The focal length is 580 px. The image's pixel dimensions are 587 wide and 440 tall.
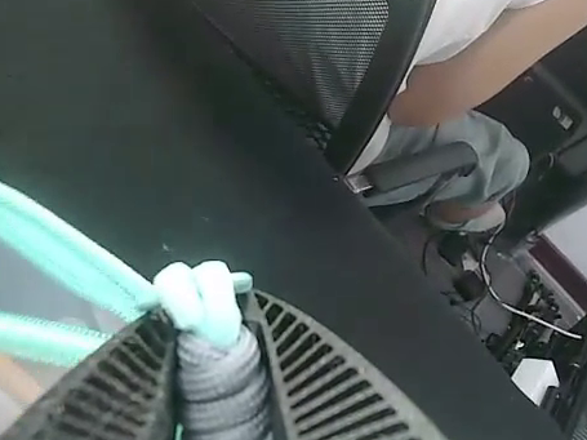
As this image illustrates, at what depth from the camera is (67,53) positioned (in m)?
0.445

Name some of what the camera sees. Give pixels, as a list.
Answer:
- grey cord [210, 413]

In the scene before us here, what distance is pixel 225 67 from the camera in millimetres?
510

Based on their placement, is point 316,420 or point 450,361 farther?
point 450,361

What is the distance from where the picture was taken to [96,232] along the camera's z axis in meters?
0.388

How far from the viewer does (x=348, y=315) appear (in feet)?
1.457

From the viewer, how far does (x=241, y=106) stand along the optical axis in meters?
0.496

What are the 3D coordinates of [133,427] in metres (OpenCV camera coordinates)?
(-0.023, 0.030, 0.084)

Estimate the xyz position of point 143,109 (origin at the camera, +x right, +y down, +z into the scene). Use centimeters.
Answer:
(-11.7, -8.7, 45.2)

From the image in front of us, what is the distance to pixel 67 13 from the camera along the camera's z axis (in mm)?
463

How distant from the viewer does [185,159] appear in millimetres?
446

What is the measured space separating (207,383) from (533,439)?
437 mm

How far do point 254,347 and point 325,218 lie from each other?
371 mm

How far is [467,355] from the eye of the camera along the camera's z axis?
0.475m

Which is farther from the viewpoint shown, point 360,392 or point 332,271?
point 332,271

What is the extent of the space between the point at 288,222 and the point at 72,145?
16.9 centimetres

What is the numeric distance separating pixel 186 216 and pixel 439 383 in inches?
9.07
